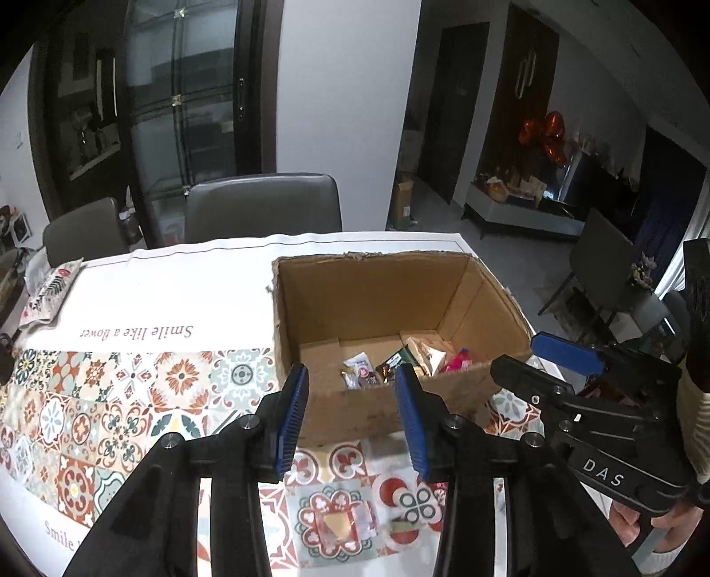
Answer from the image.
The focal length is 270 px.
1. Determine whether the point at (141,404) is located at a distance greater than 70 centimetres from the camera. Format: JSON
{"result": false}
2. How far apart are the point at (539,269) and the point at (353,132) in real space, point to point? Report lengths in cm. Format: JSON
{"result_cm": 192}
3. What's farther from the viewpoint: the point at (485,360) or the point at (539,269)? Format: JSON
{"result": "point at (539,269)"}
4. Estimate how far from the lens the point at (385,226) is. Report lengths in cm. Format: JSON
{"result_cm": 149}
